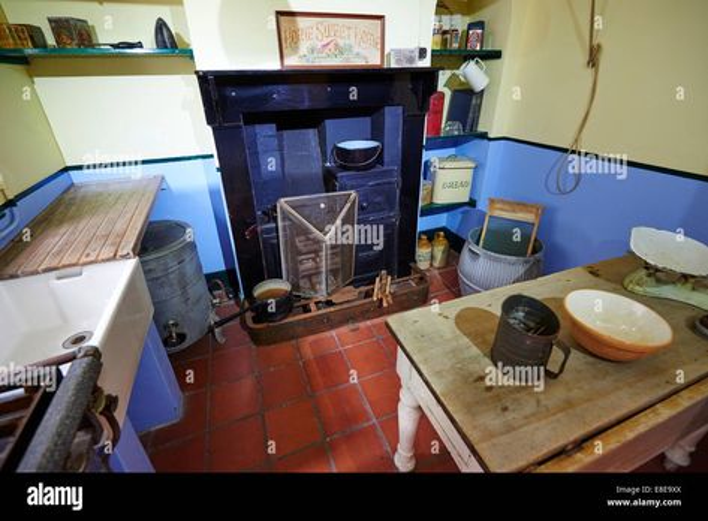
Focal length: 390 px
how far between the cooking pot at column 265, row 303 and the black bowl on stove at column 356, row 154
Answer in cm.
80.8 centimetres
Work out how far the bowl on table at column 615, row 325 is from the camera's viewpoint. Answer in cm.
100.4 centimetres
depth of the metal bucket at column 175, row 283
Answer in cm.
165.2 centimetres
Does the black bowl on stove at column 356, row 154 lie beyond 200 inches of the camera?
Nope
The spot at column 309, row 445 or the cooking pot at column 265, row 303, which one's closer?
The spot at column 309, row 445
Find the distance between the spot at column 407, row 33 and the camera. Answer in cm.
178.6 centimetres
